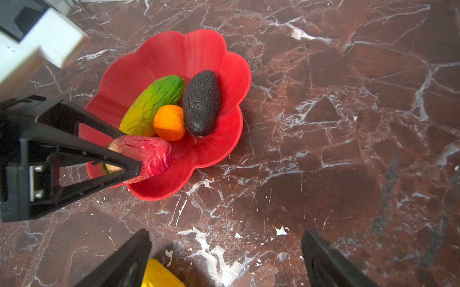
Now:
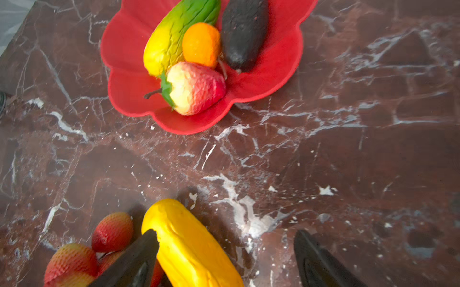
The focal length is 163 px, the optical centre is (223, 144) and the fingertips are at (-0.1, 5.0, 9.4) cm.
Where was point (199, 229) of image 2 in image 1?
[176, 284]
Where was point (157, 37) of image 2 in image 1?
[131, 116]
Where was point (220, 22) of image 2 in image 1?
[183, 99]
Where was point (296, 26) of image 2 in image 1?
[238, 104]
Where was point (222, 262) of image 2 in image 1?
out of view
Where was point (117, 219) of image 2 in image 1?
out of view
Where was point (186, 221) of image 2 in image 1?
[164, 278]
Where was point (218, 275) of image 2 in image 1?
out of view
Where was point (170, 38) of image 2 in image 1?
[143, 115]
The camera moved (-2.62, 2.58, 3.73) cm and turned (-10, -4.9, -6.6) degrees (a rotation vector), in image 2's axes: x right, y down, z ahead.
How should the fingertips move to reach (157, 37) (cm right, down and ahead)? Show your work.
Same point in image 1: (131, 116)
Lens distortion: small, but non-square pixels can throw off triangulation
Depth by eye ≈ 19.2 cm
Right of the camera ≈ -7.8 cm
Down from the camera ≈ -11.8 cm
From the fingertips = (right, down, depth) − fingertips = (-7.8, -11.8, 19.2) − (-0.1, 5.0, 9.4) = (-7.7, -16.8, 9.8) cm
Would closing now pinch that exact spot? no
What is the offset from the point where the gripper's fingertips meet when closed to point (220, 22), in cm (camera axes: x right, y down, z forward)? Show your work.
Same point in image 1: (183, 99)
Lens distortion: small, but non-square pixels can throw off triangulation
Depth by eye ≈ 22.6 cm
Right of the camera ≈ -0.5 cm
Down from the camera ≈ -15.9 cm
From the fingertips = (right, down, depth) − fingertips = (-0.5, -15.9, 22.6) − (-0.1, 5.0, 9.4) = (-0.4, -20.9, 13.2) cm
Would closing now pinch that exact spot? no
